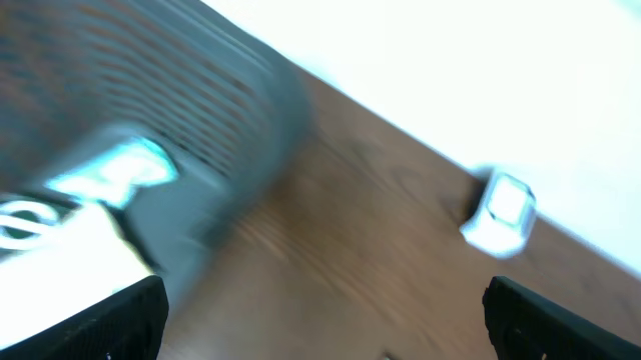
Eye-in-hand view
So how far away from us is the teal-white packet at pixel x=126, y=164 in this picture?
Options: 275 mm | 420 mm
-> 420 mm
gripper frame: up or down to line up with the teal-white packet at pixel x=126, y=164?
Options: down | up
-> down
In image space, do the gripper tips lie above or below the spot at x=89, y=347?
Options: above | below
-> above
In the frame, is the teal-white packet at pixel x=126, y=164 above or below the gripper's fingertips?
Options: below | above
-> above
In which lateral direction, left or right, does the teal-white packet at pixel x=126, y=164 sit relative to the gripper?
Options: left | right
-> left
